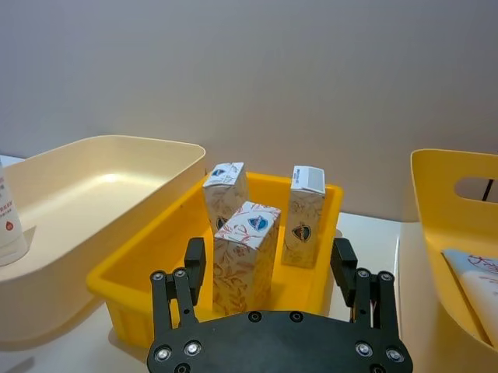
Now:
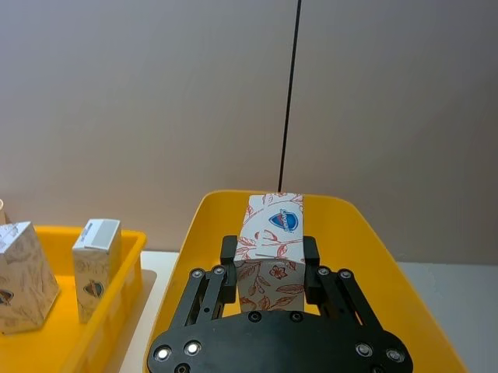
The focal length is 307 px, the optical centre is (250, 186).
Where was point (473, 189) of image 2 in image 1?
out of view
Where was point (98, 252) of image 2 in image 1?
[314, 195]
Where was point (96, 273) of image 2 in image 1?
[307, 216]
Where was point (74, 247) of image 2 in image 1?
[291, 187]
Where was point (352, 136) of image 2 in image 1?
out of view
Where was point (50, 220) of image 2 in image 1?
hidden
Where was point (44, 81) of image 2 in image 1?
[254, 33]
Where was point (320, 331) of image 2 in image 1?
on the gripper
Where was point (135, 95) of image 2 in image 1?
[342, 41]
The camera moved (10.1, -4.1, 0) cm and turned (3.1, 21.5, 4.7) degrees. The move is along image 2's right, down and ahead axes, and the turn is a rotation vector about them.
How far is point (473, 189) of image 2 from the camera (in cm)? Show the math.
Same point in image 1: out of view, so can't triangulate
Depth ≈ 44.5 cm
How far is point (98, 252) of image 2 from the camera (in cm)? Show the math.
Same point in image 1: (314, 195)
Lens distortion: small
Corrected for the turn = (314, 195) rotated by (-3.1, -21.5, -4.7) degrees = (199, 211)
Shift in x = 199 − 98 = 101 px
Pixels from centre = 199 − 250 = -51 px
Depth = (focal length × move right − pixels from centre × move ahead) / shift = (307 × 10.1 − (-51) × 0) / 101 = (3100.7 − 0) / 101 = 3100.7 / 101 = 30.7 cm
